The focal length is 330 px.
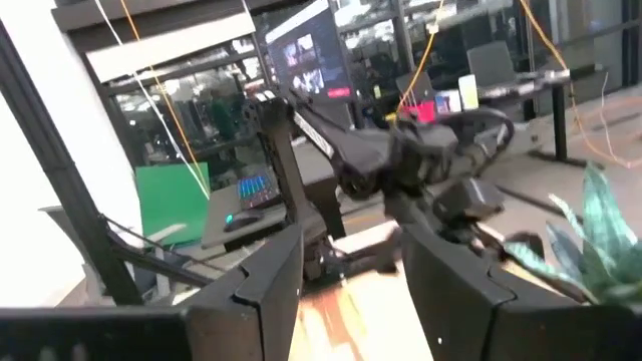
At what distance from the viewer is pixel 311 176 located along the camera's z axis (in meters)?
1.057

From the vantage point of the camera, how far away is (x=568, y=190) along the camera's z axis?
2.674 meters

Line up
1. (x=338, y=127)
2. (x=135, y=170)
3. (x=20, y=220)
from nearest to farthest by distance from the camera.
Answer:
(x=338, y=127) → (x=20, y=220) → (x=135, y=170)

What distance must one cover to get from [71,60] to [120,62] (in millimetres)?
407

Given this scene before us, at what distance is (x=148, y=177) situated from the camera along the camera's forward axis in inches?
129.22

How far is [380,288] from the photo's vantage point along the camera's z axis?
659mm

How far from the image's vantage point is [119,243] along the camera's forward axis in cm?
60.9

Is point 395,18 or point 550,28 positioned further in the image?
point 550,28

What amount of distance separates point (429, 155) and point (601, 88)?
5.673m

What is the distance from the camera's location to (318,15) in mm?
1038

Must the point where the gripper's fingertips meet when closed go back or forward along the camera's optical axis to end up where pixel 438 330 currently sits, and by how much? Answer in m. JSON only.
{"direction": "back", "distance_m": 0.030}

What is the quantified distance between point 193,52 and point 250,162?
4.384 feet

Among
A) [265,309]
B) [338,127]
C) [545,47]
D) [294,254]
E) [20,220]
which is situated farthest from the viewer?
[545,47]

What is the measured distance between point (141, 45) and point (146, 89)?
444mm

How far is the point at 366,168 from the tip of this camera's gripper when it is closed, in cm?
32.8

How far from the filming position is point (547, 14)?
4.053 metres

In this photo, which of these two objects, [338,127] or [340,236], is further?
[340,236]

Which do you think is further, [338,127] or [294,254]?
[338,127]

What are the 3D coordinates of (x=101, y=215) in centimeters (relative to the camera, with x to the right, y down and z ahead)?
(-41.8, 6.3, 60.1)

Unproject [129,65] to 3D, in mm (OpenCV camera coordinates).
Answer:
(-2003, -1189, 3295)

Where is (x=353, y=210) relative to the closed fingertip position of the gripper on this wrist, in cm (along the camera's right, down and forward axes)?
(28.3, 27.4, 321.9)

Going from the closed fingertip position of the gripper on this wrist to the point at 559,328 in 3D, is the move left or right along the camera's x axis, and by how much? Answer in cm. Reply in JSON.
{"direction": "right", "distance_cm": 2.2}

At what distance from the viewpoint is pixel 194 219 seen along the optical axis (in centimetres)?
307.8

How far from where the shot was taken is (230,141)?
148.52 inches

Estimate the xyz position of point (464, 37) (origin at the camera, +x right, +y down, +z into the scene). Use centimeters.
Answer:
(168.9, -173.7, 388.3)

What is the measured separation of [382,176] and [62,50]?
12.507 ft

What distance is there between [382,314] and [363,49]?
3.572 metres
